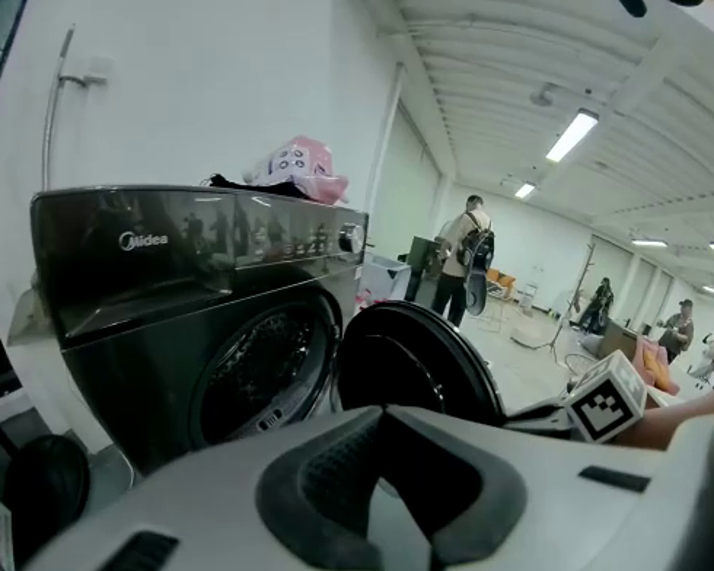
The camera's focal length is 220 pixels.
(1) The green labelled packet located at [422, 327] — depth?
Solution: No green labelled packet in view, so I can't say.
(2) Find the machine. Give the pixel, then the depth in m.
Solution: [191, 310], 0.22m
